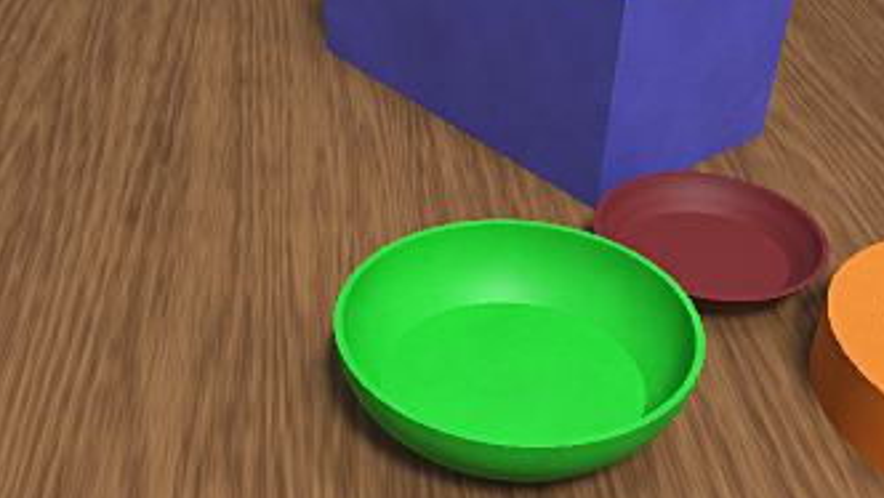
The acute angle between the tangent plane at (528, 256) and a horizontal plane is 68 deg.
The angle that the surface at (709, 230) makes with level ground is 0 deg.
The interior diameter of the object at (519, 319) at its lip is 10.0 cm.
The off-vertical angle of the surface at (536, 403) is 90 deg.
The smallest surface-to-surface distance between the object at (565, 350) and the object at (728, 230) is 1.4 cm.
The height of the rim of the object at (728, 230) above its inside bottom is 1.0 cm.
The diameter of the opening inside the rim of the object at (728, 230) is 7.6 cm.
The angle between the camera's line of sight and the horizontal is 34 deg.
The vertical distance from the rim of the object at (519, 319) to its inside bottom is 2.3 cm.
